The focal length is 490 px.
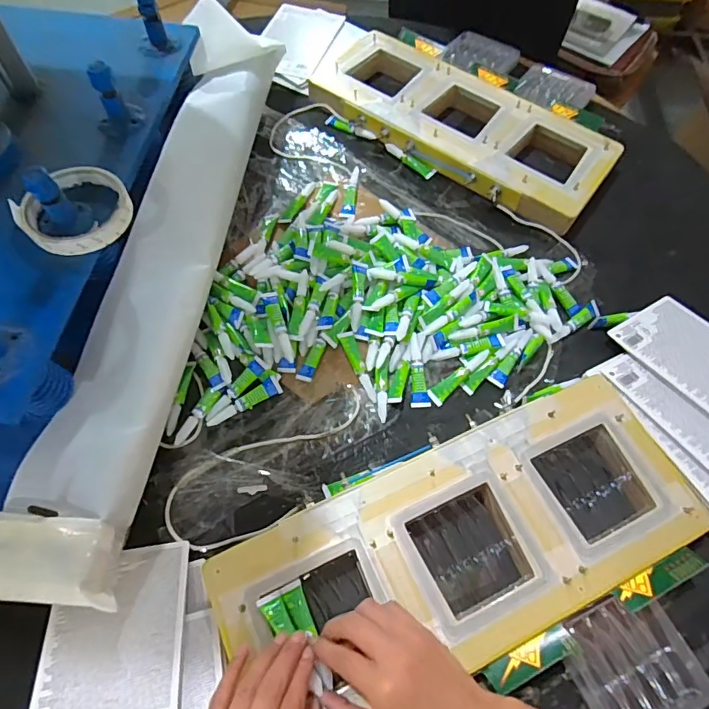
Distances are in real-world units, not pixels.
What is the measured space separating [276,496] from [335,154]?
1.548 ft

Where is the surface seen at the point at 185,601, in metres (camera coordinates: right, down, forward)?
(-0.145, 0.212, 0.416)

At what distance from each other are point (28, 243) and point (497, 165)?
1.742ft

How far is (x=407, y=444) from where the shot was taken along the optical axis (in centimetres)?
50.0

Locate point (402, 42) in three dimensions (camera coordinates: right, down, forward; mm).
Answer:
(75, -483, 752)

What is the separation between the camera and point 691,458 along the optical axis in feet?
1.525

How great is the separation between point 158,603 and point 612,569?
1.270 ft

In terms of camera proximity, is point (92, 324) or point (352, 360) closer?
point (92, 324)

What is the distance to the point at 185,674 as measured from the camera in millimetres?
387

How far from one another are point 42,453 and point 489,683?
1.297 feet

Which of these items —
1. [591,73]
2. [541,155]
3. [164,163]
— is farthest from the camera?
[591,73]

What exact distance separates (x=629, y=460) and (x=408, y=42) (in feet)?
2.224

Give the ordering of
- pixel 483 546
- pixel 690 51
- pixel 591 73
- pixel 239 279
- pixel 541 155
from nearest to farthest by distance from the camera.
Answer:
pixel 483 546 < pixel 239 279 < pixel 541 155 < pixel 591 73 < pixel 690 51

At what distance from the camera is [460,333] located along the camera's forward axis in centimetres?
53.6

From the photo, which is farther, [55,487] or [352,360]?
[352,360]

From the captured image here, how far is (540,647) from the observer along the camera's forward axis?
386mm

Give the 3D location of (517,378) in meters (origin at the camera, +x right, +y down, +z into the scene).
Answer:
(0.179, 0.026, 0.536)

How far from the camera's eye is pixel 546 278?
58.1cm

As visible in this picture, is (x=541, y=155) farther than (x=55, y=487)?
Yes

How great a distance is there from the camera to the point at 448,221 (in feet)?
2.073

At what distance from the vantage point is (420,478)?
451 mm

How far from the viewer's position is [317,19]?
0.812m

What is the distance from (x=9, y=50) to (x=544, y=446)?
641 millimetres
